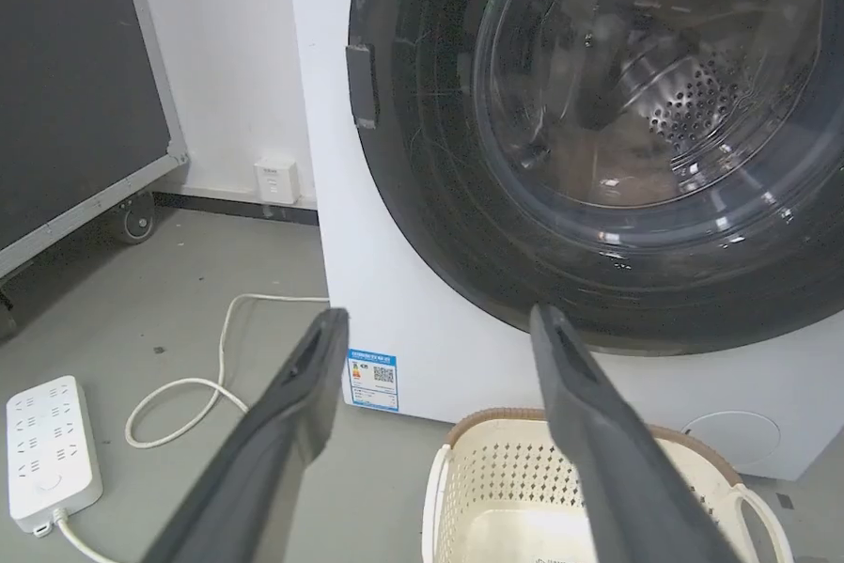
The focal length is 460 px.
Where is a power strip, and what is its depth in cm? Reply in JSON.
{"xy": [49, 438], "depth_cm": 61.8}
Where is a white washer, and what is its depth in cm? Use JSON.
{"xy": [759, 335], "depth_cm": 42.2}
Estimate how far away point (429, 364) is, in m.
0.585
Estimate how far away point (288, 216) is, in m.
1.196
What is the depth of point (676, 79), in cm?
39.8
